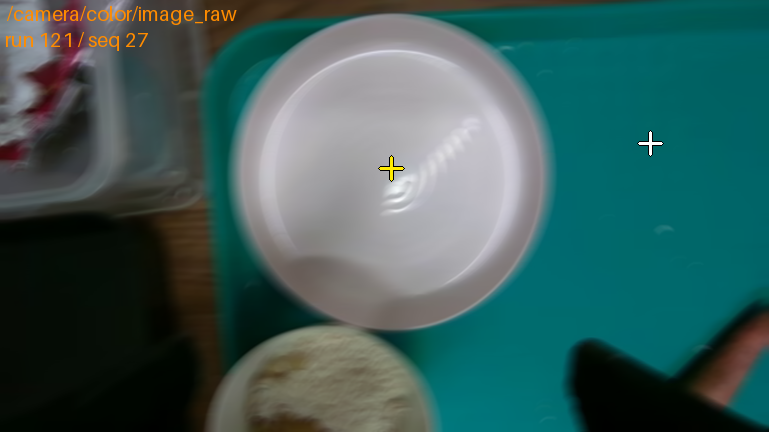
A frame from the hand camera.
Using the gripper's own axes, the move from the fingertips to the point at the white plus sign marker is 17.8 centimetres right, 0.3 centimetres up and 18.4 centimetres forward.
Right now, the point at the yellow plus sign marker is 16.6 centimetres from the gripper tips.
